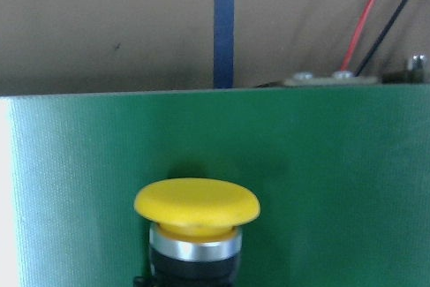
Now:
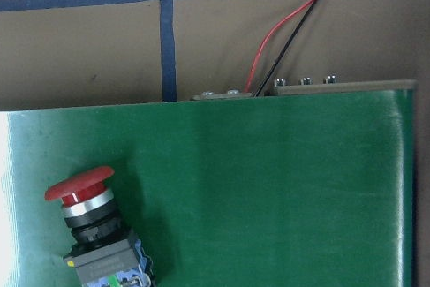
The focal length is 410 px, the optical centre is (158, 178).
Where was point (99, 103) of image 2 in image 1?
[124, 83]
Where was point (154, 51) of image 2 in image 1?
[205, 10]
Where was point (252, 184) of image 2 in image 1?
[367, 217]
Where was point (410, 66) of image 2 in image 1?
out of view
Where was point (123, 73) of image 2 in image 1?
[159, 41]
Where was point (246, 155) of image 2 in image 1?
[361, 174]
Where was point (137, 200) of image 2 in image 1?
hidden
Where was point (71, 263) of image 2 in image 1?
moved
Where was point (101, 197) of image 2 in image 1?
moved
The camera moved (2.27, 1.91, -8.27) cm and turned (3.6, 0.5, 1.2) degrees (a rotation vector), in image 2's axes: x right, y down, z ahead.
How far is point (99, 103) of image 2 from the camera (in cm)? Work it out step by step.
In image 1: (124, 83)
Lens distortion: small
With the camera's turn undone = (124, 83) rotated by (-3.6, -0.5, -1.2) degrees = (119, 110)
Disparity in x = 119 - 99 = 20 px
Pixels from centre = 119 - 158 = -39 px
Depth = (focal length * move right - pixels from centre * move ahead) / disparity = (410 * 2.27 - (-39) * (-8.27)) / 20 = (930.7 - 322.53) / 20 = 608.17 / 20 = 30.4 cm
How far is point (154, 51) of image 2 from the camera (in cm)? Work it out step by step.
In image 1: (205, 10)
Lens distortion: small
With the camera's turn undone = (205, 10) rotated by (-3.6, -0.5, -1.2) degrees = (197, 39)
Disparity in x = 197 - 154 = 43 px
Pixels from centre = 197 - 158 = 39 px
Depth = (focal length * move right - pixels from centre * move ahead) / disparity = (410 * 2.27 - 39 * (-8.27)) / 43 = (930.7 - (-322.53)) / 43 = 1253.23 / 43 = 29.1 cm
